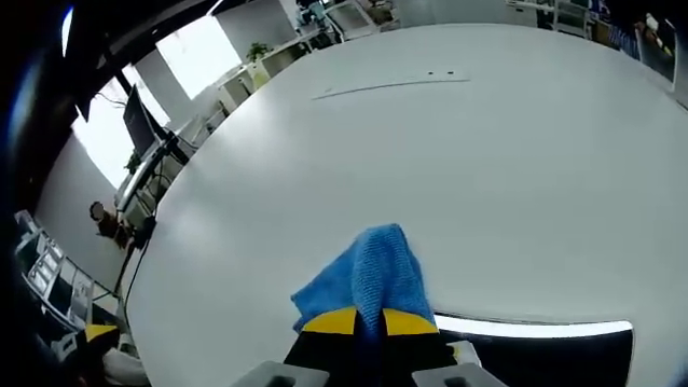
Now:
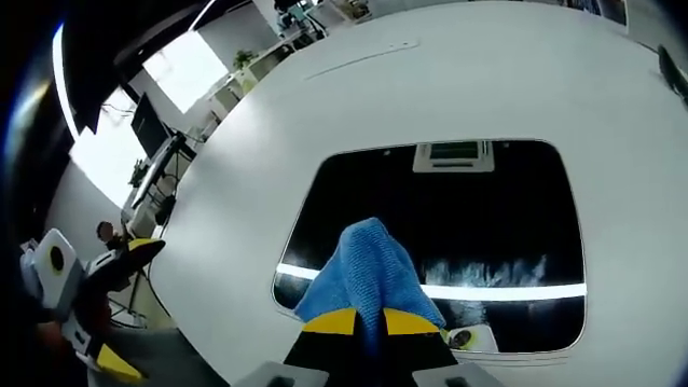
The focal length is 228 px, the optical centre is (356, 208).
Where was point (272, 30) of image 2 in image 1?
[290, 25]
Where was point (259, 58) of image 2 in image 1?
[273, 53]
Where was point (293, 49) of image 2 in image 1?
[310, 48]
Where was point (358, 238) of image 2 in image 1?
moved
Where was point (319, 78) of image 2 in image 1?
[333, 101]
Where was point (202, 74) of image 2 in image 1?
[213, 62]
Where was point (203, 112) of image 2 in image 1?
[210, 101]
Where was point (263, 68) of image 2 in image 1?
[276, 64]
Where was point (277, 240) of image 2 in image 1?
hidden
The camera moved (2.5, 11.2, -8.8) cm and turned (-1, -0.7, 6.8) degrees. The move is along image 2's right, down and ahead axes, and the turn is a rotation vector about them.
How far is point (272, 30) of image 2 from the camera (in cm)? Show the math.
In image 1: (290, 25)
Lens distortion: too large to triangulate
Depth by eye ≈ 372.1 cm
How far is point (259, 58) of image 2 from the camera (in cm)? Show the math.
In image 1: (273, 53)
Lens distortion: too large to triangulate
Depth by eye ≈ 270.0 cm
